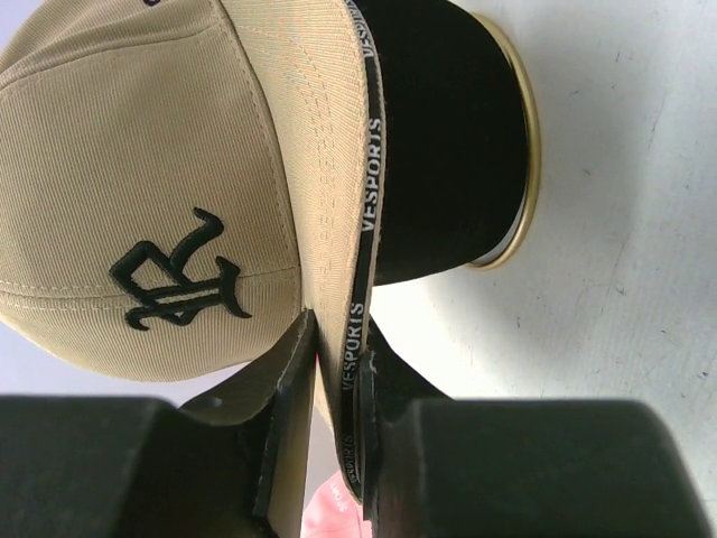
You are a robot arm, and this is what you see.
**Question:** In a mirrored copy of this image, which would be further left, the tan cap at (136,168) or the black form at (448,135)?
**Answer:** The black form.

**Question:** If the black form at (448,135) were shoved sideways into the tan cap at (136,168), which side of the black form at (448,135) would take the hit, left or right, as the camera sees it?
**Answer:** Left.

